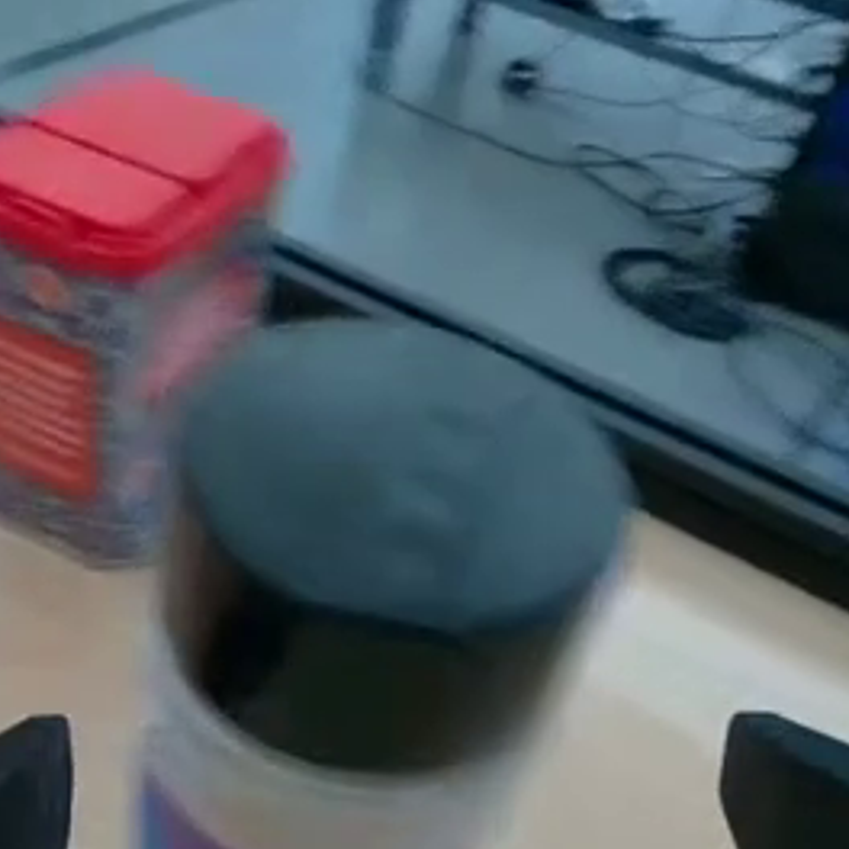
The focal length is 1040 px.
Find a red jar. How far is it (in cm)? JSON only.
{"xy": [104, 300], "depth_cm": 18.2}
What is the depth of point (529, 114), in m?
2.620
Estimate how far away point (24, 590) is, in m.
0.225
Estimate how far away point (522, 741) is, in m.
0.102
